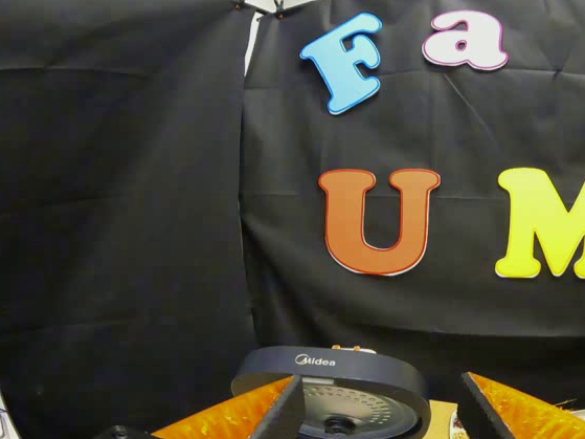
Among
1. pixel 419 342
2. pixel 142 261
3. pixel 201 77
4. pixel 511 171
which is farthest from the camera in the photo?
pixel 201 77

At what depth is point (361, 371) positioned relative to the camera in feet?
0.83

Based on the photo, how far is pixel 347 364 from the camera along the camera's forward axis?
0.26m

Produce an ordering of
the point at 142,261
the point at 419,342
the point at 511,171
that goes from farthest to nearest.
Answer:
the point at 142,261 → the point at 419,342 → the point at 511,171

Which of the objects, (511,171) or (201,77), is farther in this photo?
(201,77)

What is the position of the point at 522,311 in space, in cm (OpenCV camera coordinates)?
(51.3, 24.3, 60.1)

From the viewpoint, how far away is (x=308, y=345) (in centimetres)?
93.7

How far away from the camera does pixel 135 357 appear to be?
2.499 ft

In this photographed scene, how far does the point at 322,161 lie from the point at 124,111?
57.9 cm

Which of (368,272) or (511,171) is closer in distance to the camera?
(511,171)

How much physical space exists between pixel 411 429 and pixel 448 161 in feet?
2.17

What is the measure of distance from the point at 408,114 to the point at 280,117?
387 mm

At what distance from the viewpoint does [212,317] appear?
0.92 m

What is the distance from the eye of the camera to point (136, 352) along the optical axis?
0.77 metres

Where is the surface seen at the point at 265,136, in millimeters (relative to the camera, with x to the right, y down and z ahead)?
(-93, -280, 987)

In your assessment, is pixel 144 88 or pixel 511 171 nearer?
pixel 511 171

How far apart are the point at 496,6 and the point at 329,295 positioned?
1.03 m

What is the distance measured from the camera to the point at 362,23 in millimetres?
834

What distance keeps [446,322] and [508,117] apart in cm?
58.9

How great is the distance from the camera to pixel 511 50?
60.5cm

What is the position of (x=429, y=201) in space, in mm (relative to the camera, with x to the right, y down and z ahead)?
(325, -51, 750)

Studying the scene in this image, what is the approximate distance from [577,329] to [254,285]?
902 millimetres

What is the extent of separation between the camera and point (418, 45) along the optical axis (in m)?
0.75
